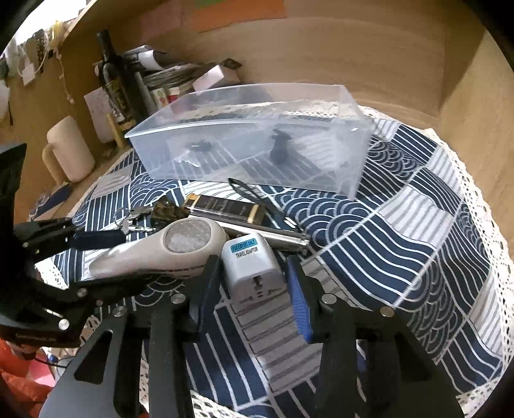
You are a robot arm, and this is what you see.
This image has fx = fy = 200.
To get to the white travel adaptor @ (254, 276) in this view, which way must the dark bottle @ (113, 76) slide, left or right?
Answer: Right
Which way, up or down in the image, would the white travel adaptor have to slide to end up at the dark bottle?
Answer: Up
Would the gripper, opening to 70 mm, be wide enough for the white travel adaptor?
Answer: Yes
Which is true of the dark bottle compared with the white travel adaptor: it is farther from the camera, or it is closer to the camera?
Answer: Farther
